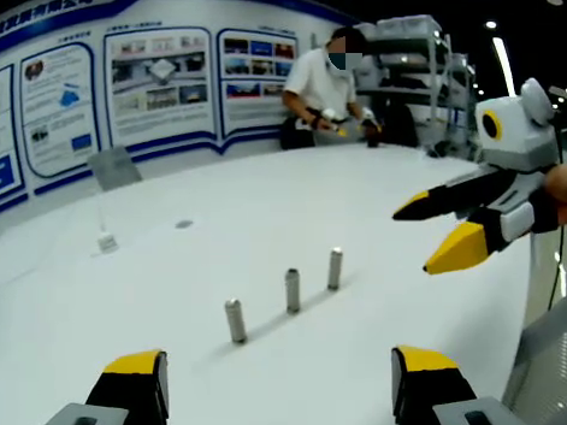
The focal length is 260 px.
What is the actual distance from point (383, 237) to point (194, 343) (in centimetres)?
36.0

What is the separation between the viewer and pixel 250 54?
7.160ft

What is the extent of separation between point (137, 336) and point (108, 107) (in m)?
2.067

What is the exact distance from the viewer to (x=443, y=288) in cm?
29.8

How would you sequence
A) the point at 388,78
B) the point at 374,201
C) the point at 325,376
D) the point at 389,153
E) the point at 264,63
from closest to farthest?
1. the point at 325,376
2. the point at 374,201
3. the point at 389,153
4. the point at 388,78
5. the point at 264,63

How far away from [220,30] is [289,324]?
2.542 meters

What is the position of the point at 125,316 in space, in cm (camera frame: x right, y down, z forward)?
(-20.6, 13.2, 26.7)

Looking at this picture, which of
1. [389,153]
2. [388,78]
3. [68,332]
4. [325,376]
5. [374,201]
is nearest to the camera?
[325,376]

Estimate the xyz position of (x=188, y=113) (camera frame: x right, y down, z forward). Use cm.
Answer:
(-83.1, -89.1, 203.9)

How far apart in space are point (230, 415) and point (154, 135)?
221.1 cm

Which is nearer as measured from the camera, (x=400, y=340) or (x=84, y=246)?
(x=400, y=340)

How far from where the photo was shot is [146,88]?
171.6 centimetres

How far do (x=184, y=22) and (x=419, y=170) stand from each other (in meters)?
2.204

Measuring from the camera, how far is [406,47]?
1.997 m

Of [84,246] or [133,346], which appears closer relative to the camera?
[133,346]

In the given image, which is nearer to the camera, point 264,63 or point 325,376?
point 325,376

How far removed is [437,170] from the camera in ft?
3.252

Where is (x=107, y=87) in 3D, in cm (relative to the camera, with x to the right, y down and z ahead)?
(-137.7, -103.8, 150.0)

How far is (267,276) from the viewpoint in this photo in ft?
1.155

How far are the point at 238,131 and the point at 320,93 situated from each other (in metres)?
1.168

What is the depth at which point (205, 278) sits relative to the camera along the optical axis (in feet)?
1.138

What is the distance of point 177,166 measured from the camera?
2.142 metres

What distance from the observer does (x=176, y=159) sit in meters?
2.114
